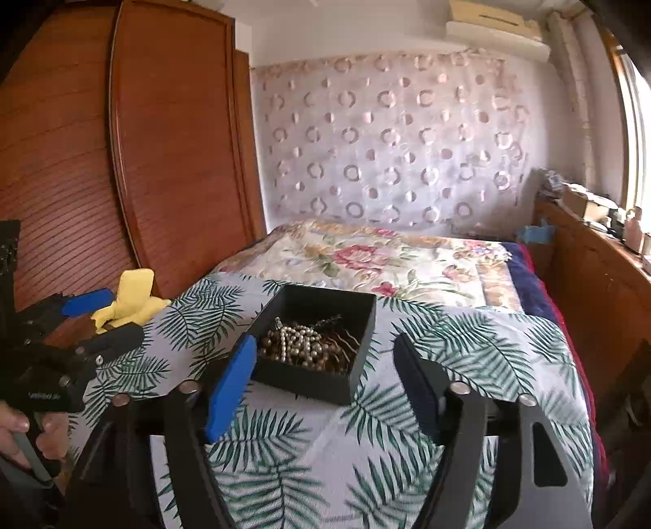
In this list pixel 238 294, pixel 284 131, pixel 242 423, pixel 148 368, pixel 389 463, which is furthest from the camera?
pixel 284 131

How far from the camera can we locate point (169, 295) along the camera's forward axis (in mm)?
921

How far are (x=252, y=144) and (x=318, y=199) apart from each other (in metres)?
0.81

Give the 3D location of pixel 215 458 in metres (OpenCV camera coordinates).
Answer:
(-0.105, 0.178, 0.177)

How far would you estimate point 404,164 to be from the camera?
1.77m

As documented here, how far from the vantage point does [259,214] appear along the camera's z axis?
2275mm

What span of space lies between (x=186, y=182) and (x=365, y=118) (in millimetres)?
1464

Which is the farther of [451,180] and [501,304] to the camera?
[451,180]

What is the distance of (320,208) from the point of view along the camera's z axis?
2201mm

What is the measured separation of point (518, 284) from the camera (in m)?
0.84

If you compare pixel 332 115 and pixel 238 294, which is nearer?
pixel 238 294

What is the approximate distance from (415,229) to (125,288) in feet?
6.61

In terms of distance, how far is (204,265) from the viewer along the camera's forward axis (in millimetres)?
1113

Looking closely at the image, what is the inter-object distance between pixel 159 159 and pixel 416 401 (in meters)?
1.09

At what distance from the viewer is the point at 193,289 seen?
456 millimetres

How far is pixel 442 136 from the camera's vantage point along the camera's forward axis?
5.091 ft

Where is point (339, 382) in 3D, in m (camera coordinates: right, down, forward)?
(0.013, 0.096, 0.209)

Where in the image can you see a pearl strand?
(295, 340)
